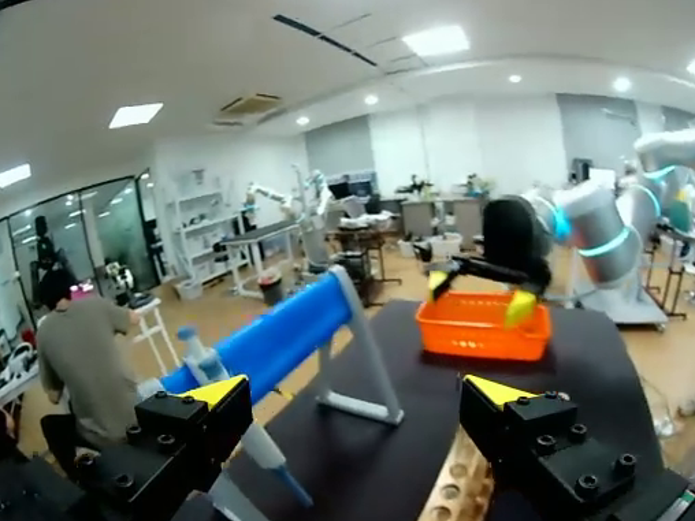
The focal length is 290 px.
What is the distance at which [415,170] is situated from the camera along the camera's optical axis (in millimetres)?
5318

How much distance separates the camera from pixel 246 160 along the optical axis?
16.828ft

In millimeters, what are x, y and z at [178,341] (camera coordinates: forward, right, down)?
(2528, -1731, 803)

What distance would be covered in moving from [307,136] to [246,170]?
1809mm

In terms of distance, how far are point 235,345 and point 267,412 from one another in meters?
1.601

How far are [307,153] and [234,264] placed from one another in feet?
12.614

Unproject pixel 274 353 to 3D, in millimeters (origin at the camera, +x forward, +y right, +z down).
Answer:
(277, -74, 93)

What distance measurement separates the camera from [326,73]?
3086mm

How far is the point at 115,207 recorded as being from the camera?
420.0cm

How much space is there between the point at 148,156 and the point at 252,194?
9.702ft

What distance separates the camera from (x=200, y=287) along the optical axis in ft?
12.662

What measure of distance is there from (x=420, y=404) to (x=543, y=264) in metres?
0.324

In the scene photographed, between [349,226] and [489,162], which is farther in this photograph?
[489,162]

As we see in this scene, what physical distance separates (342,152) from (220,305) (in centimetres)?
411.2

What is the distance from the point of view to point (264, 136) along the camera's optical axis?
5.416 metres

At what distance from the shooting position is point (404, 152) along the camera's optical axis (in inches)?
209.54

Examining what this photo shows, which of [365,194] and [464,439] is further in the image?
[365,194]

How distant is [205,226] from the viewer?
14.561ft

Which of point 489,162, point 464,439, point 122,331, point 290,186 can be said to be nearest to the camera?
point 464,439

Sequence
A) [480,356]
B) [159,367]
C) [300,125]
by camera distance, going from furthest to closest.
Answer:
[300,125] > [159,367] > [480,356]

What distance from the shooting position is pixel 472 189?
11.923ft

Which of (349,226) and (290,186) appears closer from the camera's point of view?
(349,226)

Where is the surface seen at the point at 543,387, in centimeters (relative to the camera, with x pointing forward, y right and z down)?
(40.8, 36.2, 23.1)
